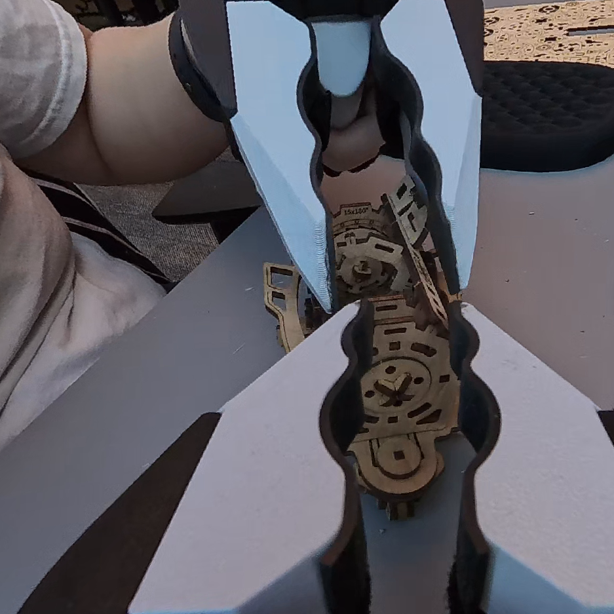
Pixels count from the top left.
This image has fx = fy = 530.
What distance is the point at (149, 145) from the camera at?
Somewhere near 40.7 centimetres.
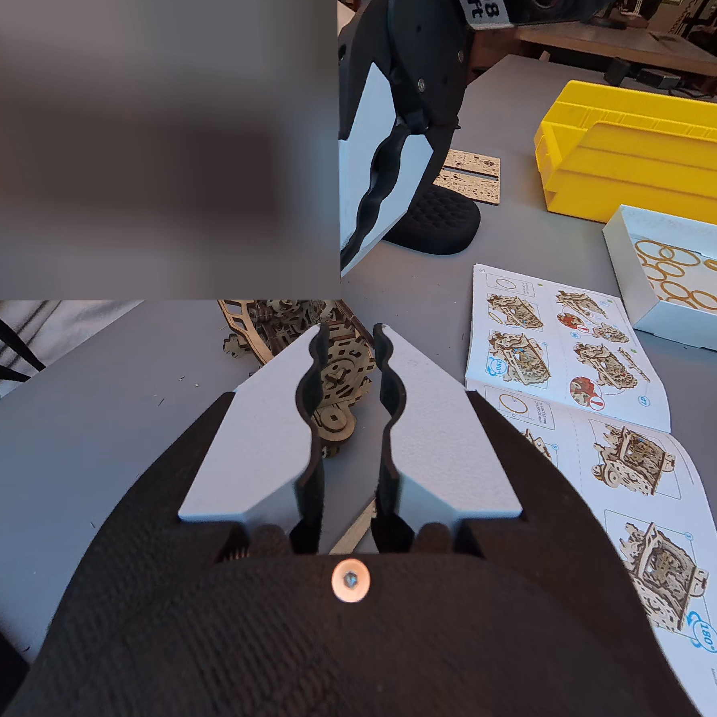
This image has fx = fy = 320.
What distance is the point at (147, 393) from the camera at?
Somewhere near 21.0 centimetres.
